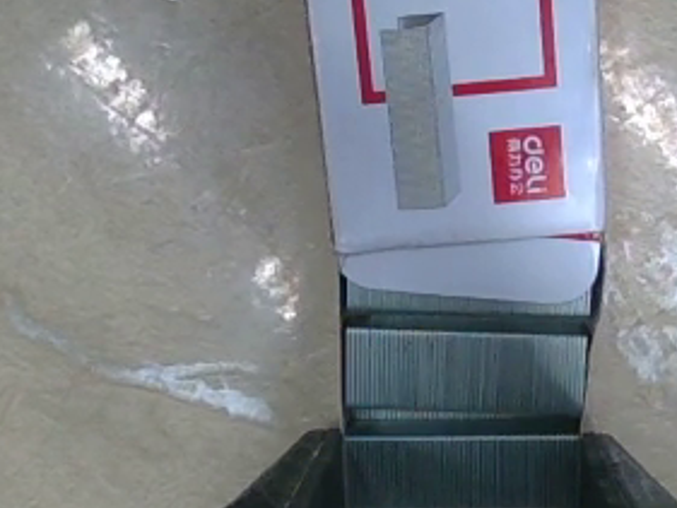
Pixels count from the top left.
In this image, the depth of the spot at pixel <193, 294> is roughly 15.2 centimetres.
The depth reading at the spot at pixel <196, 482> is 15.6 centimetres.
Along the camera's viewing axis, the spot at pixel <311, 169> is 14.7 centimetres out.
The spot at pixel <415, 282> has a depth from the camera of 13.5 centimetres.
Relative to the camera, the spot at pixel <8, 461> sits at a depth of 16.0 centimetres.
